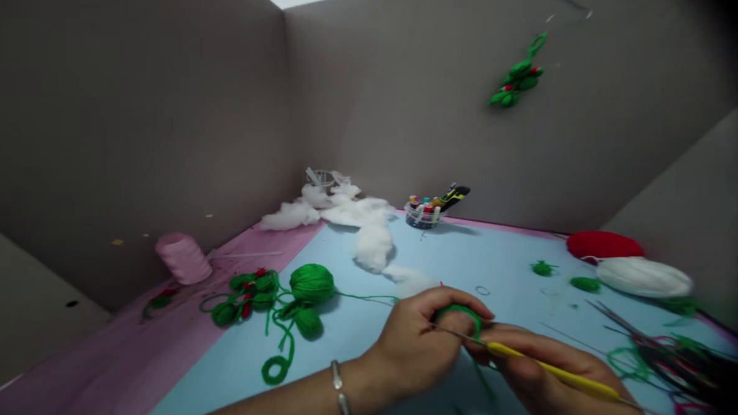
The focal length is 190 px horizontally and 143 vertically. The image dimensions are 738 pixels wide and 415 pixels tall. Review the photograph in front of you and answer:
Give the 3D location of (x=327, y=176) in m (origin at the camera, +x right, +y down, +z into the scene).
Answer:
(-0.134, -0.131, 0.597)

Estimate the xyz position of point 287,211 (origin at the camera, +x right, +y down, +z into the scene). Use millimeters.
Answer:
(-192, 13, 430)

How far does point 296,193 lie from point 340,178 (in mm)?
153

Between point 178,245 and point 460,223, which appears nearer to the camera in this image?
point 178,245

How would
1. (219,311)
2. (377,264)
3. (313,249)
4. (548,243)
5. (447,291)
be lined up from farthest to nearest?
1. (548,243)
2. (313,249)
3. (377,264)
4. (219,311)
5. (447,291)

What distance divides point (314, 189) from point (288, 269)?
0.265m

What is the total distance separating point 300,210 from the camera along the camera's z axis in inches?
17.59

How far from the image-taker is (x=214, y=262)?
0.332 m

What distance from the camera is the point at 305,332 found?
0.239 meters

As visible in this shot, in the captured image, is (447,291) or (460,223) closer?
(447,291)

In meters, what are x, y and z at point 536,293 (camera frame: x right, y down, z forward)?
(0.265, 0.185, 0.384)

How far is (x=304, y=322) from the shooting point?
0.242 metres

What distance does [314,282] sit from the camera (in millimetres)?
264

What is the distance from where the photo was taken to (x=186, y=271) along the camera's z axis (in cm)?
26.3

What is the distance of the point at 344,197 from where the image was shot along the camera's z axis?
52.8 centimetres

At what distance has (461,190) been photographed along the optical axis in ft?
1.571

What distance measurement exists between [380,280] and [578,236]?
0.463 metres

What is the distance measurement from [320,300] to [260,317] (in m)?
0.089

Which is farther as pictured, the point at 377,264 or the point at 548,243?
the point at 548,243

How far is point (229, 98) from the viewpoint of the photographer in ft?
1.487

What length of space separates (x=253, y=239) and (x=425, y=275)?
0.362 metres

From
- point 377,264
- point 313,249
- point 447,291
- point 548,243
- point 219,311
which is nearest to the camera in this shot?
point 447,291

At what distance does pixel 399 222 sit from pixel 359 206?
12.5cm
